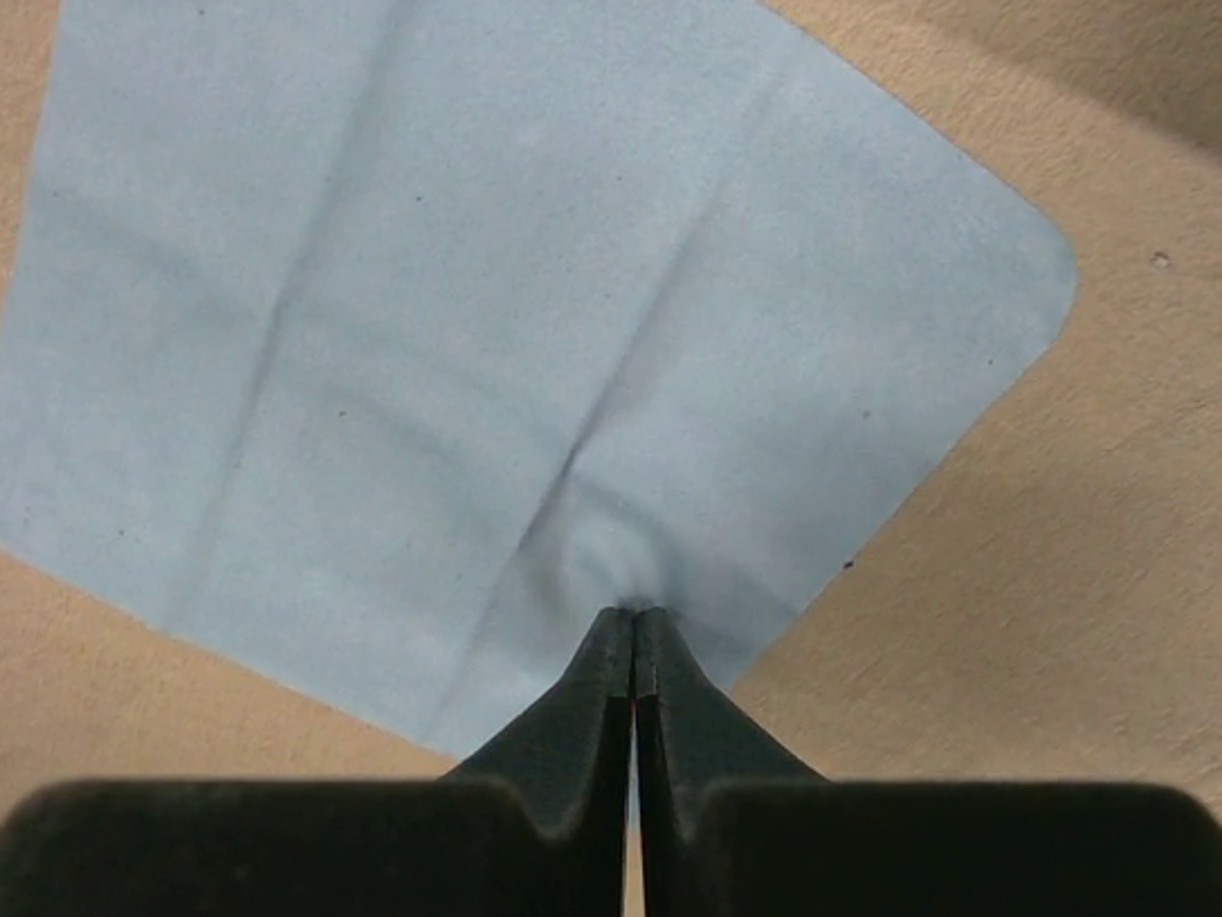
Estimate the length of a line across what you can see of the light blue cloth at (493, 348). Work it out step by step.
Real size ≈ 14.5 cm
Edge pixels: (18, 257), (956, 438)
Size in pixels = √((956 − 18)² + (438 − 257)²) = 955 px
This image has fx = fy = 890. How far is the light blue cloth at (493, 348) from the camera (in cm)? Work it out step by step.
Distance from the camera = focal length × real size / size in pixels = 890 × 14.5 / 955 = 13.5 cm
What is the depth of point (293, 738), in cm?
17.0
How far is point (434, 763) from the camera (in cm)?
17.0
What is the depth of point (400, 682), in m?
0.162
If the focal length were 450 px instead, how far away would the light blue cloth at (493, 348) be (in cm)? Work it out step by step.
Distance from the camera = focal length × real size / size in pixels = 450 × 14.5 / 955 = 6.8 cm
